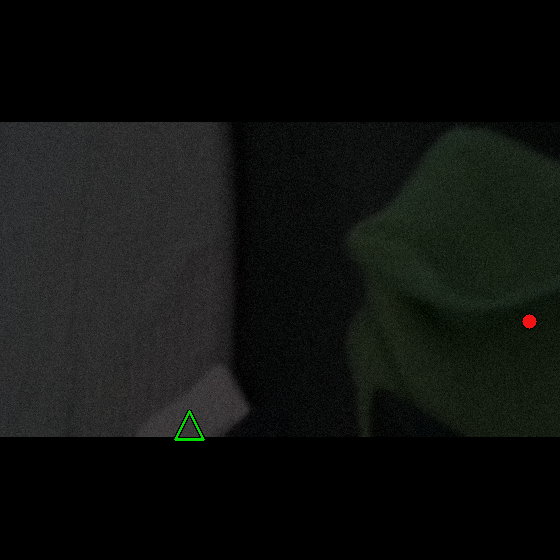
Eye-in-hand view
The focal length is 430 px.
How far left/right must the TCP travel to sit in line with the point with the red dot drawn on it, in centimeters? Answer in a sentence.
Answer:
The left/right displacement of the point with the red dot drawn on it relative to the tool tip is 5.1 centimetres to the right.
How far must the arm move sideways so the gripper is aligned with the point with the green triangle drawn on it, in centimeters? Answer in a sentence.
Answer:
I need to move sideways to line up with the point with the green triangle drawn on it, and the move is 4.8 centimetres to the left.
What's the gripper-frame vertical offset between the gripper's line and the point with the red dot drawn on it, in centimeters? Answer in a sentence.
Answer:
According to the wrist camera, the point with the red dot drawn on it sits relative to the claw's center line at 2.1 centimetres up.
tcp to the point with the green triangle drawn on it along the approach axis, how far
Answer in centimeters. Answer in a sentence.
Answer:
Depth-wise, along the approach, the point with the green triangle drawn on it lies in front of the fingers by 4.2 centimetres.
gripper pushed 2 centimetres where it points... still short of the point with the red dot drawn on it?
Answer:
No
